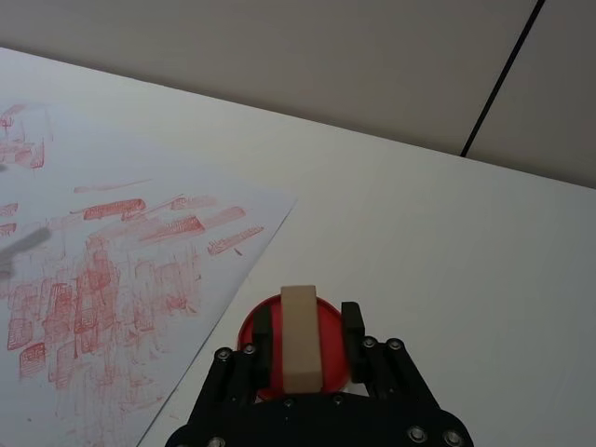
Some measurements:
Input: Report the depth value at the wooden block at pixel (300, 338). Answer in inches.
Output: It's about 6.4 in away.
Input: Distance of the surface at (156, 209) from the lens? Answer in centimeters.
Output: About 26.7 cm from the camera.
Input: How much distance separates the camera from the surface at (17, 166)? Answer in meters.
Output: 0.284 m, roughly.
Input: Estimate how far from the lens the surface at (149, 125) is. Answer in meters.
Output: About 0.325 m from the camera.
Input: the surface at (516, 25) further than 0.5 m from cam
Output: No
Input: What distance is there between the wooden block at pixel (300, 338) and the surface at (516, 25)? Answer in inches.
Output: Roughly 9.7 in.
